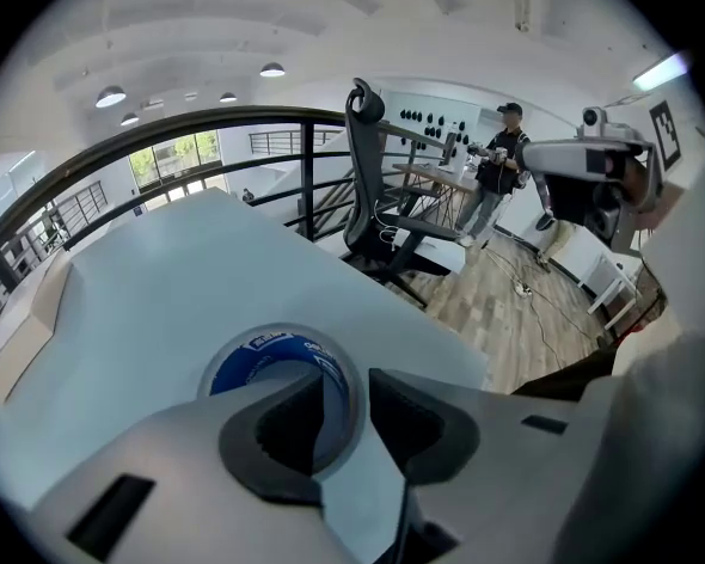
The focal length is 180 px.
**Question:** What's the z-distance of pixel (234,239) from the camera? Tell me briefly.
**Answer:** 0.25 metres or so.

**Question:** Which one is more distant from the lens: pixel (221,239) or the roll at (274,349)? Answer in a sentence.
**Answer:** Pixel (221,239) is more distant.

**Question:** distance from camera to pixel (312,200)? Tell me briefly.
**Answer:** About 0.97 metres.

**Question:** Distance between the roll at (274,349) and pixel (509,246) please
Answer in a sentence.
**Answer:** I'd say 3.26 metres.

